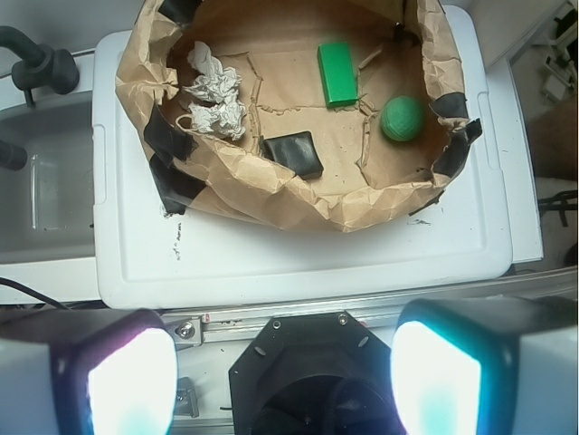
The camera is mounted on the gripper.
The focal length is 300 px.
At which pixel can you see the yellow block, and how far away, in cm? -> No yellow block in this image.
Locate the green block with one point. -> column 336, row 73
